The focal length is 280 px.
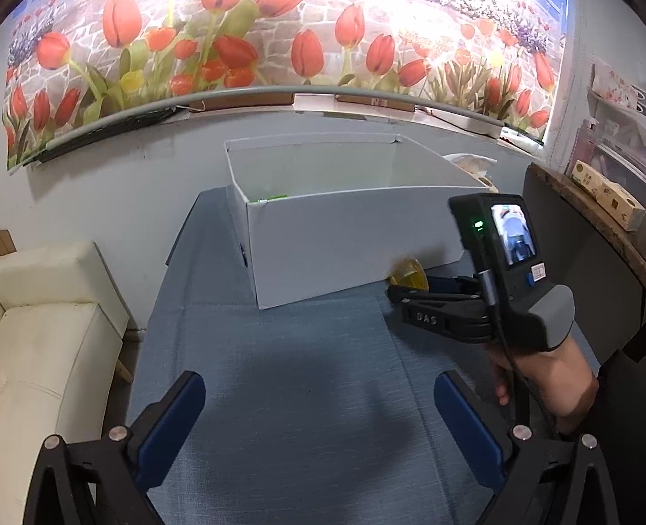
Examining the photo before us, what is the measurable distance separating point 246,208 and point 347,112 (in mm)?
436

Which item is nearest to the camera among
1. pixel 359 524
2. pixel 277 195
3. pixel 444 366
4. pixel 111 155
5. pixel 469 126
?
pixel 359 524

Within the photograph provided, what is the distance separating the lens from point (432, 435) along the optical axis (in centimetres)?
18.3

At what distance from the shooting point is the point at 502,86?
50.2 cm

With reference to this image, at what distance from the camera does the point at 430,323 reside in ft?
0.657

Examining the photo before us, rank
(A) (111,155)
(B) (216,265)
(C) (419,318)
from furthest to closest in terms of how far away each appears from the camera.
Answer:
1. (A) (111,155)
2. (B) (216,265)
3. (C) (419,318)

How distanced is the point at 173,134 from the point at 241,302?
1.425ft

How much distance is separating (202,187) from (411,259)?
0.480 meters

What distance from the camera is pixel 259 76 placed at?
0.424 metres

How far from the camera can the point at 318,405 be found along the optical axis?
20.2 cm

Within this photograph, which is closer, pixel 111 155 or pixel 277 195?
pixel 277 195

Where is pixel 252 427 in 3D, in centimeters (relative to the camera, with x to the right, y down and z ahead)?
(-5.4, 12.5, 18.1)

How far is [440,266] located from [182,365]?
0.331m

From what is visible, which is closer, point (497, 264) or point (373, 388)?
point (497, 264)

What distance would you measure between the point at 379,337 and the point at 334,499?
15.7 centimetres

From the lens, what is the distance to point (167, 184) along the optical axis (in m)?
0.542

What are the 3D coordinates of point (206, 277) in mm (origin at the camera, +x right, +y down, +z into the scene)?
(-137, 15, 306)

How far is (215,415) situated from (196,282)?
0.529 feet

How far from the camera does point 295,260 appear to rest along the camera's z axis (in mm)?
250

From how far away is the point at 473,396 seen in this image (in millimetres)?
81

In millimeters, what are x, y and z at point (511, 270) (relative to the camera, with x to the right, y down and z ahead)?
(128, 2, 158)

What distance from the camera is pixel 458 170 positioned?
33.5 cm
